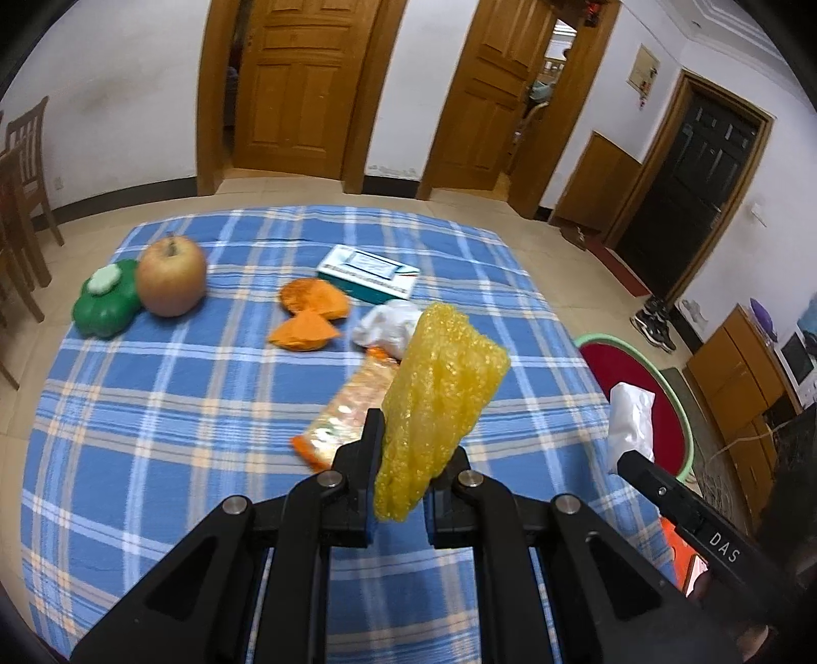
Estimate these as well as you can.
Measured end to end, the small box is approximately 0.091 m.
